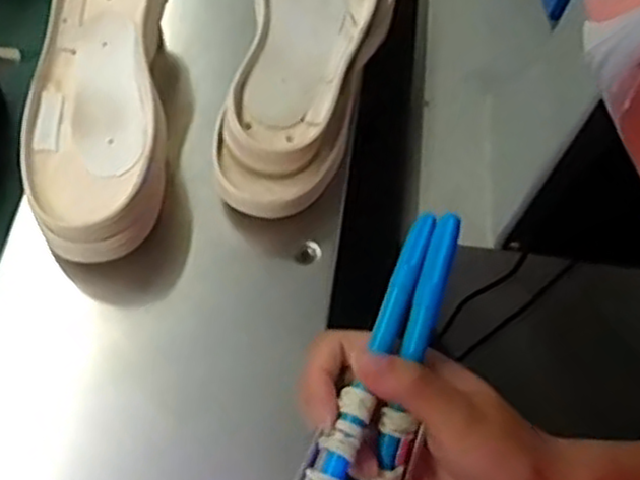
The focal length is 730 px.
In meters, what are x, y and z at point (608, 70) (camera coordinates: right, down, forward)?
(0.135, -0.079, 0.372)

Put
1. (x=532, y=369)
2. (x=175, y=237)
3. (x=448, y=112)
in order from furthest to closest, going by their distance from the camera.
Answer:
(x=532, y=369), (x=448, y=112), (x=175, y=237)

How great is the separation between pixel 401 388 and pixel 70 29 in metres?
0.386

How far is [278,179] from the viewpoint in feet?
1.693

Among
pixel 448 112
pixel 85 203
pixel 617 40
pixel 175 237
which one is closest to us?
pixel 617 40

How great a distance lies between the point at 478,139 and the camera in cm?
65.1

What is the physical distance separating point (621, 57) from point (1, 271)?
0.398 meters

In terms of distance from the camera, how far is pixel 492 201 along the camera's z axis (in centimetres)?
61.9

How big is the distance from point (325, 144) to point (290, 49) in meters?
0.075

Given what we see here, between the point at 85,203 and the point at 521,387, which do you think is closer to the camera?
the point at 85,203

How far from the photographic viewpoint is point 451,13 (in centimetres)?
69.8

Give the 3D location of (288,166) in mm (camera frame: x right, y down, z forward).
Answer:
(-23, -50, 515)

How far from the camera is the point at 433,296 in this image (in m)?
0.304

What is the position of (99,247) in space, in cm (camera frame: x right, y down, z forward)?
(-14.5, 0.4, 46.9)

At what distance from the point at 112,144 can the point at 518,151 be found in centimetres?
34.2

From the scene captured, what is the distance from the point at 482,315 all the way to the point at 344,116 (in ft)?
0.865

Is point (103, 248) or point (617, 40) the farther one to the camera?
point (103, 248)

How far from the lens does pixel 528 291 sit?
0.683 metres

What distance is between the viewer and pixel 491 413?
306 mm

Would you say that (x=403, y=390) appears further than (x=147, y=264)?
No

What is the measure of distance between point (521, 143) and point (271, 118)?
24.0 centimetres

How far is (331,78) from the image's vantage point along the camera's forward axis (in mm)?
538

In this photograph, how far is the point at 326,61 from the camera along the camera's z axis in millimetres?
546
